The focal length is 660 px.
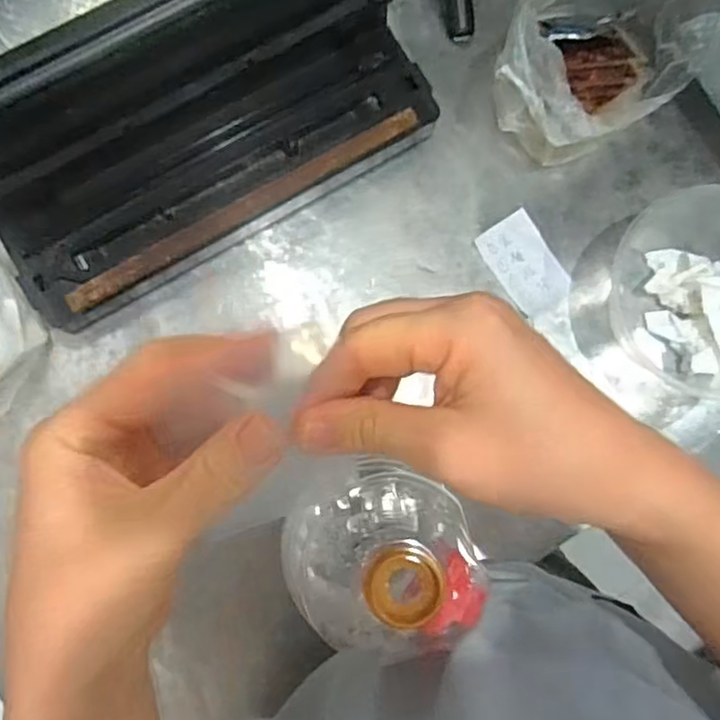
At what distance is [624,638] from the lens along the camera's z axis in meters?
0.359

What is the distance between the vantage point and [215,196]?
1.874ft

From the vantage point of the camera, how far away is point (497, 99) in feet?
1.936

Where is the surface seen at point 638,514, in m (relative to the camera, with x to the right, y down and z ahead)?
(0.096, 0.054, 0.226)

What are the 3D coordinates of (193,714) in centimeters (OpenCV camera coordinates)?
(-13.4, 28.6, 51.1)

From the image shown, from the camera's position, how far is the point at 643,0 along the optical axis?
593 mm

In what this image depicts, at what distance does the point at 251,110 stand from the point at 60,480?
0.444m

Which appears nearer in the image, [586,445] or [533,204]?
[586,445]

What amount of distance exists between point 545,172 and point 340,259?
0.668 ft

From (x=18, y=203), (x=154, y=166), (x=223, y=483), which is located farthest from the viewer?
(x=154, y=166)

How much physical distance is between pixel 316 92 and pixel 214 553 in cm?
40.2

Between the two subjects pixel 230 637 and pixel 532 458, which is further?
pixel 230 637

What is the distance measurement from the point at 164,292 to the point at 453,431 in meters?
0.399

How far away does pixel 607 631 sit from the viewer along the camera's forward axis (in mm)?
368

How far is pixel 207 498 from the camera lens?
0.670 feet

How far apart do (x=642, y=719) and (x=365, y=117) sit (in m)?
0.485

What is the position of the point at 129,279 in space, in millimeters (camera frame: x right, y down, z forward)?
(-188, -64, 539)

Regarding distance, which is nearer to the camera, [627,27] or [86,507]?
[86,507]

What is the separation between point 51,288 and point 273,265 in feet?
0.595

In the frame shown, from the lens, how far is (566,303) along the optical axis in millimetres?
594

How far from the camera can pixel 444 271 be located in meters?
0.591

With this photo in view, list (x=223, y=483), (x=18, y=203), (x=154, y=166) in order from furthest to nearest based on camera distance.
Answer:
(x=154, y=166)
(x=18, y=203)
(x=223, y=483)

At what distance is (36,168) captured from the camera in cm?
51.0
